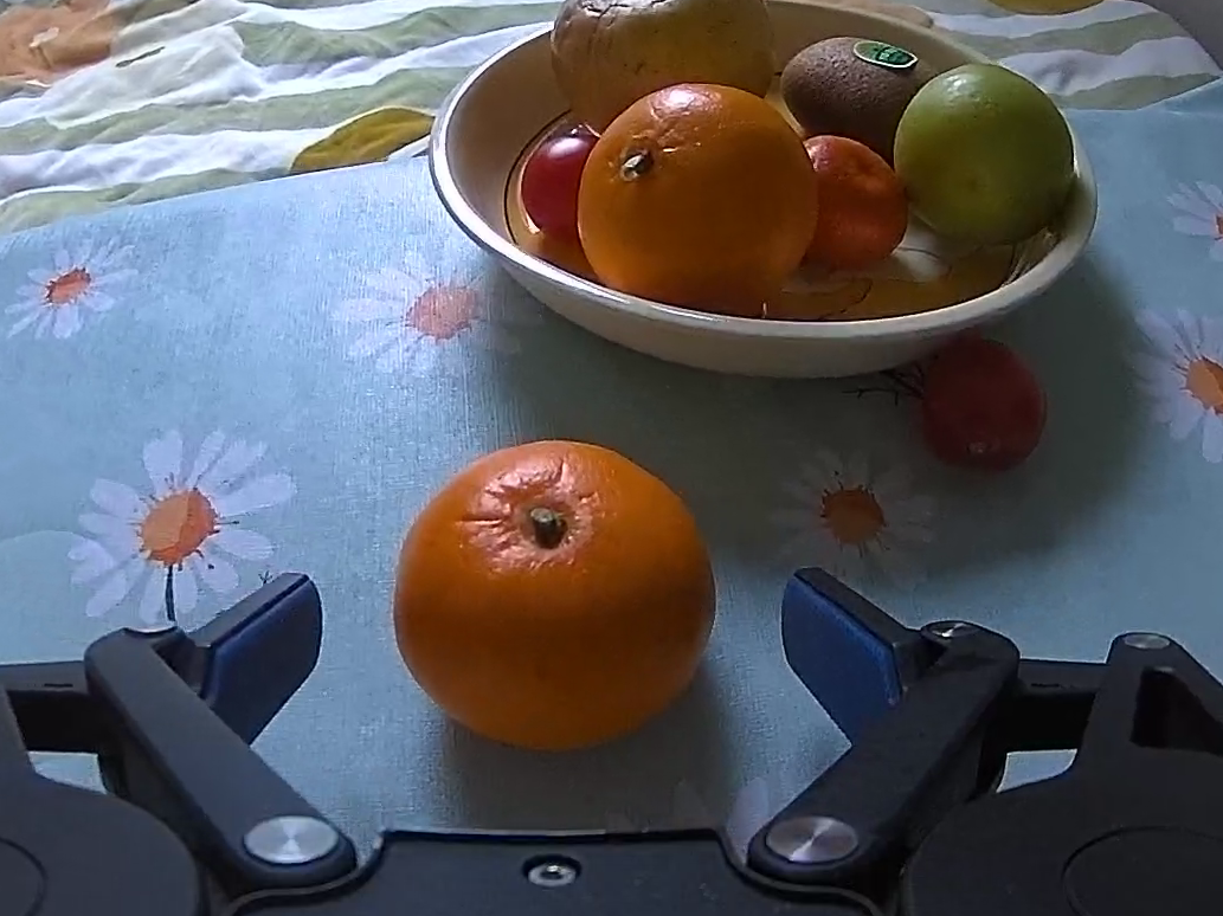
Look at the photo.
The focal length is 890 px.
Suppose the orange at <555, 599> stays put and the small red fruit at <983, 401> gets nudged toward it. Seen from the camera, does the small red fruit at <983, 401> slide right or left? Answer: Left
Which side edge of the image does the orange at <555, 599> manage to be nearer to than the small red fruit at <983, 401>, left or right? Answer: Left
